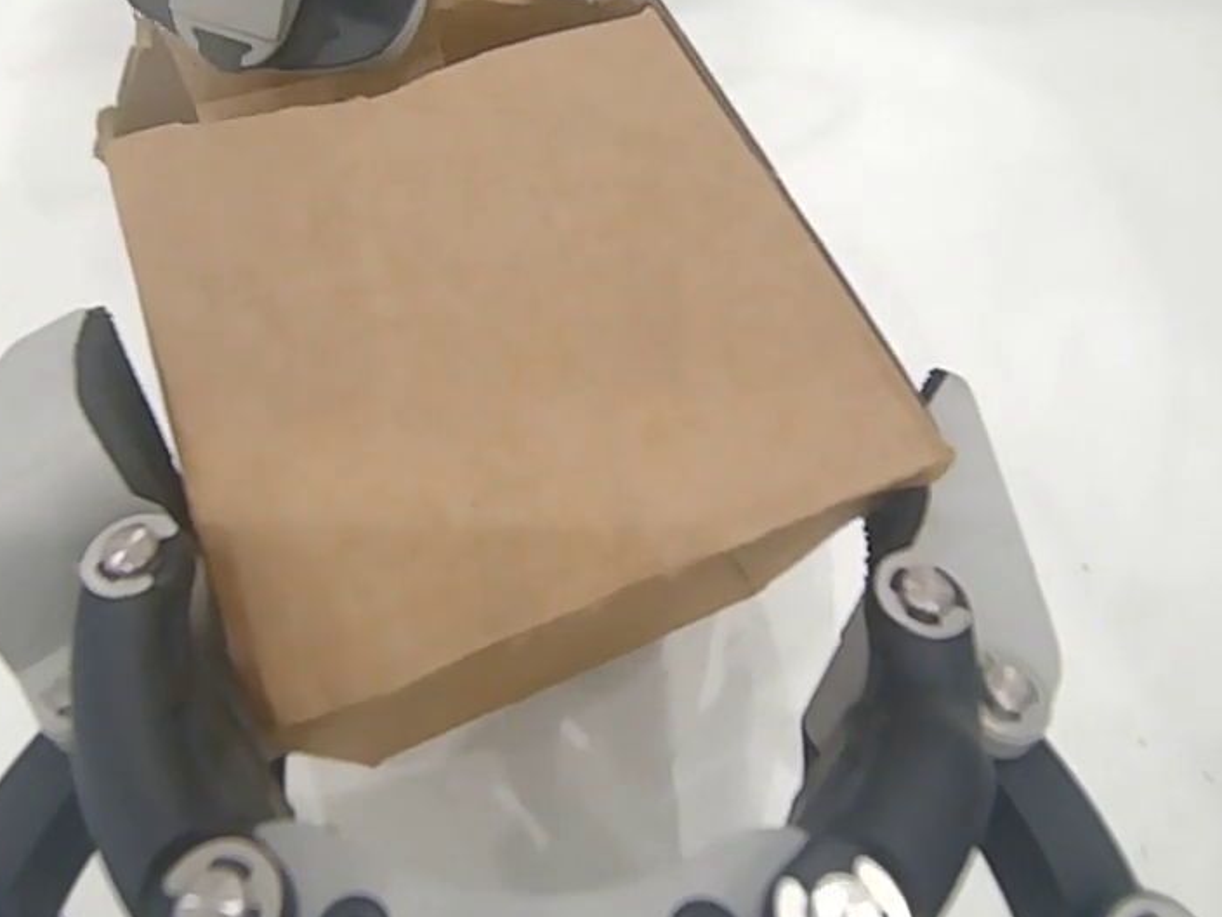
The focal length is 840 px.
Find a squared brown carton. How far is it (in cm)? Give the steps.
Location: (519, 376)
Edge pixels: (172, 431), (770, 168)
Size in pixels = √((770 - 172)² + (431 - 168)²) = 653 px
Real size ≈ 8.0 cm
Distance from the camera = focal length · real size / size in pixels = 840 · 8.0 / 653 = 10.3 cm
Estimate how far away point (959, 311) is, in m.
0.196
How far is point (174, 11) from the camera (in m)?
0.146
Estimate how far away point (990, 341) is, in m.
0.193
